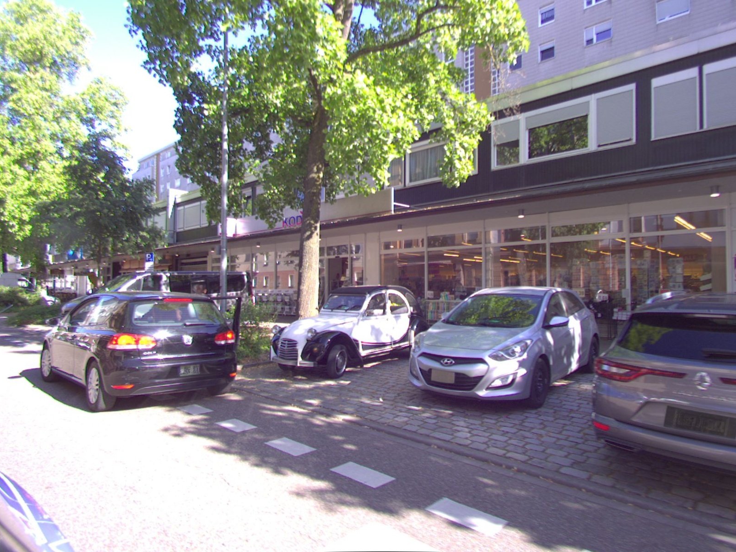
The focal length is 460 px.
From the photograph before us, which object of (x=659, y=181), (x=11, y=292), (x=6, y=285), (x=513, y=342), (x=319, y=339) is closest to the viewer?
(x=513, y=342)

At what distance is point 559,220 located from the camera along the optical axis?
13.0m

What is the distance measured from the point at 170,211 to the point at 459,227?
74.1ft

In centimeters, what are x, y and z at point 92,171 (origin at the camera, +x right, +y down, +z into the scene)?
(-1261, -466, 2155)

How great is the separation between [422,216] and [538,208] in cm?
337

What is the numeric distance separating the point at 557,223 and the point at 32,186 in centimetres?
2882

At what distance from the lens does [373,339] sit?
27.4 feet

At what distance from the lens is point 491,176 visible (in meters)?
14.5

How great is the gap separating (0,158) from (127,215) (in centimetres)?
1172

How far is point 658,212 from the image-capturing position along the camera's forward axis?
1130 centimetres

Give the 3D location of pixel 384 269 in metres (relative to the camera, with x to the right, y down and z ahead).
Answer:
(0.68, -0.24, 18.24)

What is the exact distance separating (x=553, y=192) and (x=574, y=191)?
2624 millimetres

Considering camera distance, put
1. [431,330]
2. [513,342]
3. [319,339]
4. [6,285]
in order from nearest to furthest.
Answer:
[513,342] → [431,330] → [319,339] → [6,285]

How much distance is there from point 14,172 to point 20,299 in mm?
7487

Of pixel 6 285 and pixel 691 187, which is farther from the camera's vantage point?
pixel 6 285

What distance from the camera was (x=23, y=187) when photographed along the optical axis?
1051 inches

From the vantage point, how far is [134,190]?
21656mm

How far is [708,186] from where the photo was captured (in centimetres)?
971

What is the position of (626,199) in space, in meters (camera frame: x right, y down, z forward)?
(6.45, -1.85, 11.18)

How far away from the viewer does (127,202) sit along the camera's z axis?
2046 cm

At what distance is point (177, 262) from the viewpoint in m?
31.1

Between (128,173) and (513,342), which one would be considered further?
(128,173)
